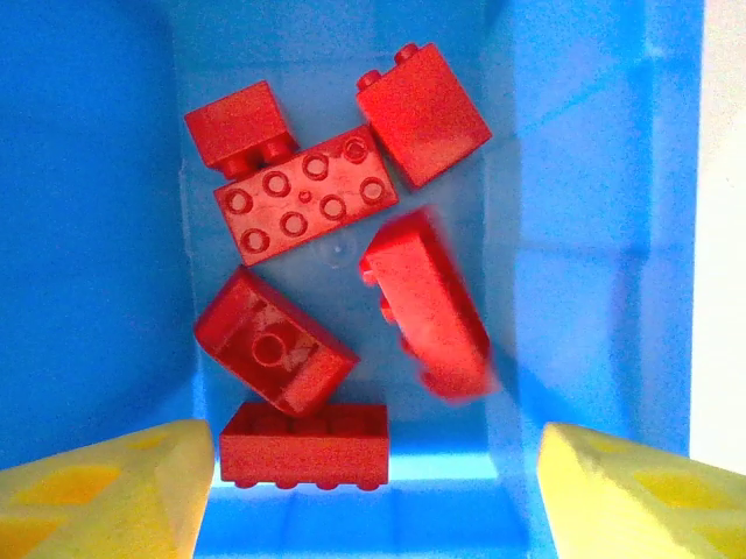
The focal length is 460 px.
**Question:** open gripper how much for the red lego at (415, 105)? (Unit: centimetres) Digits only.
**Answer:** 3.3

